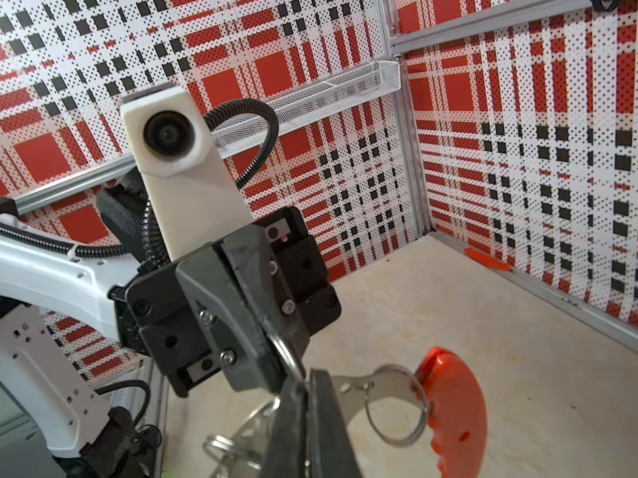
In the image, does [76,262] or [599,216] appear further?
[599,216]

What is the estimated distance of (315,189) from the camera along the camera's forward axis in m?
0.809

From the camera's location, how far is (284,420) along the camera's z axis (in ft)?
0.251

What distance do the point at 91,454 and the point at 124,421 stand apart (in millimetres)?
59

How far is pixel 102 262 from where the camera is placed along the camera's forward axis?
11.32 inches

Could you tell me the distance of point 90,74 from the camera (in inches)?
22.51

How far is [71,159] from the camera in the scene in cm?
60.7

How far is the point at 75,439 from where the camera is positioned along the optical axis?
16.11 inches

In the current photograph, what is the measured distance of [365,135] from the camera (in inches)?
31.75

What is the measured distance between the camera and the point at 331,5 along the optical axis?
2.228 ft

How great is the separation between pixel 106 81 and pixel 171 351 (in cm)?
62.4

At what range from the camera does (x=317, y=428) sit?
0.074 metres

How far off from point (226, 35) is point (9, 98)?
1.330ft

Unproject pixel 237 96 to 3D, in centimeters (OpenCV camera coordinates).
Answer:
(-17.5, -28.9, 67.3)

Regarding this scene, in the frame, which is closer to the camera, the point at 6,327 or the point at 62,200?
the point at 6,327

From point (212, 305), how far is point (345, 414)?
0.072 metres

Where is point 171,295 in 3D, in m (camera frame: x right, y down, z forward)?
(-0.074, 0.026, 0.162)

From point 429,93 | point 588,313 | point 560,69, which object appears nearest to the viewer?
point 560,69

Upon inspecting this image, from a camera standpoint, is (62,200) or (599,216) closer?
(599,216)

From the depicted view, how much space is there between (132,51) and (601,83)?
0.758m

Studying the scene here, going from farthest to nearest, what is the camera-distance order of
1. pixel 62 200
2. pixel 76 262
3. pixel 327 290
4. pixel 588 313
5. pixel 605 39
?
pixel 62 200 → pixel 588 313 → pixel 605 39 → pixel 76 262 → pixel 327 290

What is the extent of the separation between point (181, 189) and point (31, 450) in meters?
0.832

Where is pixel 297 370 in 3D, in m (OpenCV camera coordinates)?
(-0.006, 0.036, 0.099)
